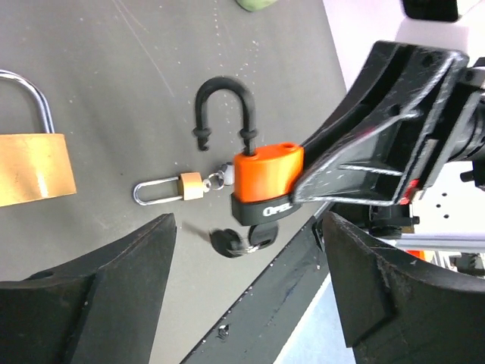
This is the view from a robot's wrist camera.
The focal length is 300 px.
Suppose the shackle at (221, 83) doesn't move. Would the padlock at (191, 189) have to travel farther from the camera or closer to the camera to reach it? closer
To get the padlock at (191, 189) to the shackle at (221, 83), which way does it have to go in the frame: down or up? up
From this view, does the padlock at (191, 189) appear wider than 0.4 inches? yes
